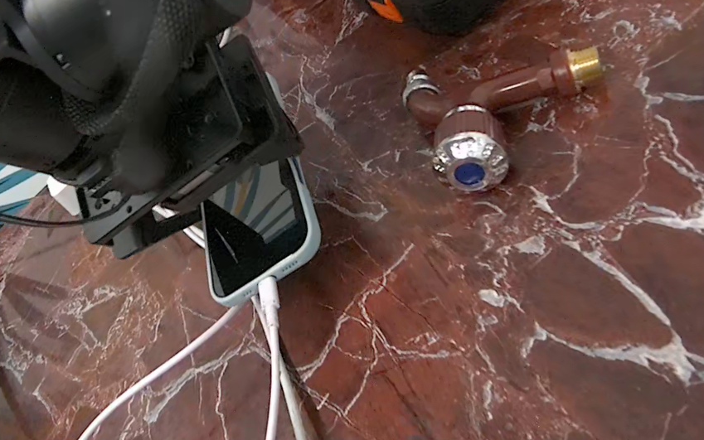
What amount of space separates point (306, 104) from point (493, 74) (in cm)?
15.2

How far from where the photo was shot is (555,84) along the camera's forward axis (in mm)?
327

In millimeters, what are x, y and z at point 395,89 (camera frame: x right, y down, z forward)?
(29, -91, 417)

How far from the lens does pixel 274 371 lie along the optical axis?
1.013 ft

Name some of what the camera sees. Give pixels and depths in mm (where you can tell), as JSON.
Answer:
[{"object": "brown tap", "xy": [474, 118], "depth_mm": 311}, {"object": "phone", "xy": [262, 230], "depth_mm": 295}, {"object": "plug", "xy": [269, 287]}]

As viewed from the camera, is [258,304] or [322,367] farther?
[258,304]

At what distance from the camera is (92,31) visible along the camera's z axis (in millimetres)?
150

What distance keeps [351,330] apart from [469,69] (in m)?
0.188

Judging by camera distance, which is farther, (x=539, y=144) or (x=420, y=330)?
(x=539, y=144)

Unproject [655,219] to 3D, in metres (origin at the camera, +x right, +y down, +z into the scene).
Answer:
(0.131, -0.002, 0.277)

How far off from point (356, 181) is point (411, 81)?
7.3 cm

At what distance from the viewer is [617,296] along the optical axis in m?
0.265

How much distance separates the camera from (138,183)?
23.3 centimetres

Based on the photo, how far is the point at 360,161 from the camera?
38.7 cm

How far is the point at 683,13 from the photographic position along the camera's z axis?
33.4cm

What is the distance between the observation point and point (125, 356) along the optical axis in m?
0.382

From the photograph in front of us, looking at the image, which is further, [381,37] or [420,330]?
[381,37]

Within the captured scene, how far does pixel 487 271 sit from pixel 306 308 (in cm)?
10.5
